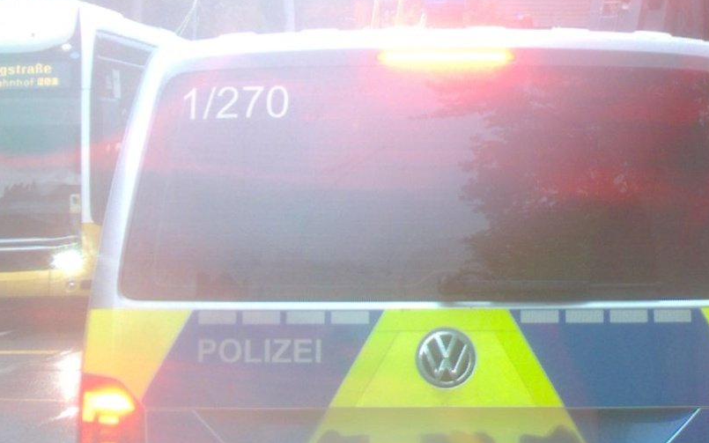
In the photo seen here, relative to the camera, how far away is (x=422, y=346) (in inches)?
274

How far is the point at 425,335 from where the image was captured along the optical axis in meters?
6.97

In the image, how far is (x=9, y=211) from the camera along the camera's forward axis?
30.9m

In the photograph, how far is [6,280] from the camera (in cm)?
3097

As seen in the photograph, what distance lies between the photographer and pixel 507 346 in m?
6.97

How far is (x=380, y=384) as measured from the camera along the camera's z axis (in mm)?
6997

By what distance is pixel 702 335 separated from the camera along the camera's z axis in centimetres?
699

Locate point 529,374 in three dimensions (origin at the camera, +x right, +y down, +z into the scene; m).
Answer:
(0.41, 0.35, 6.99)

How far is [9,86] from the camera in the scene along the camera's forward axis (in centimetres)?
3125

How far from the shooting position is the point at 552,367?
6.99m
